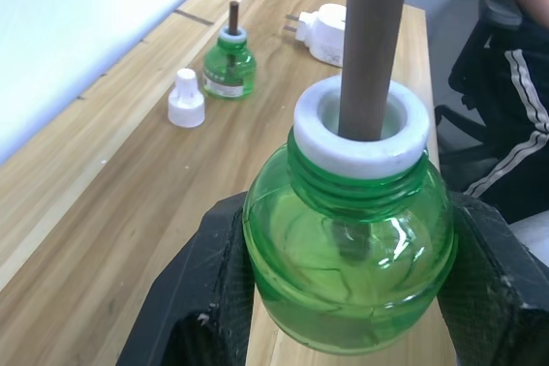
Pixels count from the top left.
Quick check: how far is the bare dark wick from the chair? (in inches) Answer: 30.1
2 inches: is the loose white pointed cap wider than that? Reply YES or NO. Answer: NO
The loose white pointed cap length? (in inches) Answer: 1.6
